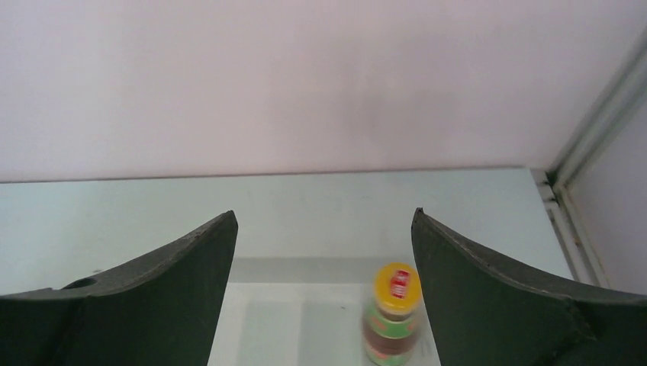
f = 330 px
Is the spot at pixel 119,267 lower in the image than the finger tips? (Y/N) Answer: Y
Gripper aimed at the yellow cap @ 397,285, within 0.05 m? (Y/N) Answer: N
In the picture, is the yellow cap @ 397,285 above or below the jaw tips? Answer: below
